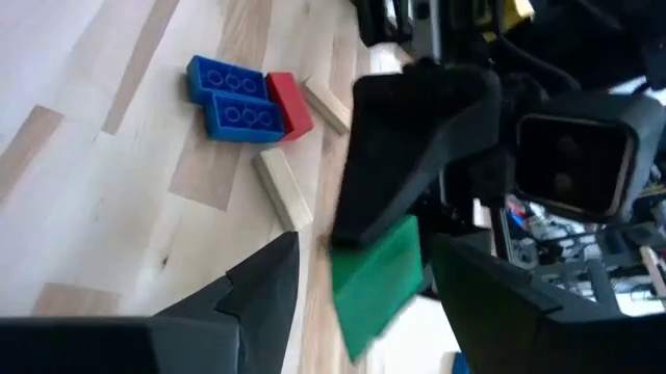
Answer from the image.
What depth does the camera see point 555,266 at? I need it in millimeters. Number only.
3047
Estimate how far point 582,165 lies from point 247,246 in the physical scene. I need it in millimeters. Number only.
229
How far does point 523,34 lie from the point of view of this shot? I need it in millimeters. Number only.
200
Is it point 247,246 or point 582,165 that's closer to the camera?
point 582,165
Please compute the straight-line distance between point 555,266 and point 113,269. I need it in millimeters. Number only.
3584
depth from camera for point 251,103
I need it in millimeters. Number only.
296
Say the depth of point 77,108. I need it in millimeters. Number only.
221
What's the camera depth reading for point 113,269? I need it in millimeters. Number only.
207
